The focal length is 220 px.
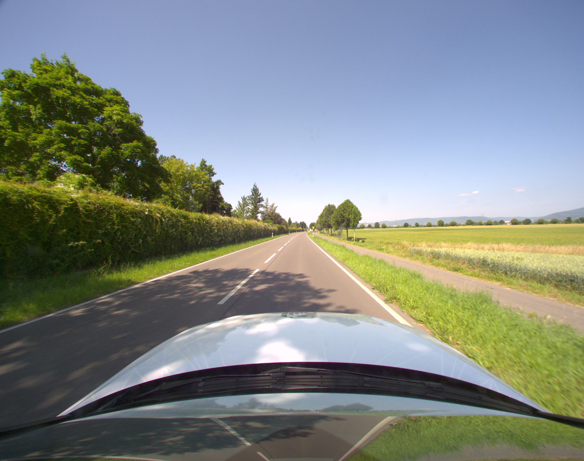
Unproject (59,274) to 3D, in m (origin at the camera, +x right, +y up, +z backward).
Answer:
(-7.49, -1.42, -6.91)

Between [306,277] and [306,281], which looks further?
[306,277]

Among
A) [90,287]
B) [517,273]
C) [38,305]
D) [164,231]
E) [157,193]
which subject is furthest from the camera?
[157,193]

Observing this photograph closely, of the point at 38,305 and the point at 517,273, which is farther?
the point at 517,273

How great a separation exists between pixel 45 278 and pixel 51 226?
158cm

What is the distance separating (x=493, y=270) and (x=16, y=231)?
1688cm

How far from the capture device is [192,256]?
488 inches

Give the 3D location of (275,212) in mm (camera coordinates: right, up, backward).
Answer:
(-7531, 5899, -79442)

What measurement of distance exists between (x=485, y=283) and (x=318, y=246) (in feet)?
41.1

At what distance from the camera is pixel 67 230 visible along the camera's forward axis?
688cm

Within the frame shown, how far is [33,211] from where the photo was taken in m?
6.38

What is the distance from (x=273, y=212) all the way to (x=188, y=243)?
5613 centimetres

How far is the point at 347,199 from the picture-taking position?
4657cm

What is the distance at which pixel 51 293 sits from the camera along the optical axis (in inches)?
196

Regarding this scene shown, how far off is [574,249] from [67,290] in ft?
92.9

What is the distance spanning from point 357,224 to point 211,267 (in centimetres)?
3365

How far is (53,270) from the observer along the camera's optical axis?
6.87 meters

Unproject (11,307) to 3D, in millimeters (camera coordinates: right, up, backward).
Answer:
(-5902, -1596, -4526)

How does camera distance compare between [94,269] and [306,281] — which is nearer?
[306,281]

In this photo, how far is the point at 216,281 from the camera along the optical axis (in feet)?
22.3

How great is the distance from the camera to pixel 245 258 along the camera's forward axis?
12.5 meters

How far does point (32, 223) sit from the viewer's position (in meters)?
6.35

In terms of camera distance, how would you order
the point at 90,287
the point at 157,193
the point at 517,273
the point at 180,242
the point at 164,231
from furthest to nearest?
the point at 157,193
the point at 180,242
the point at 164,231
the point at 517,273
the point at 90,287
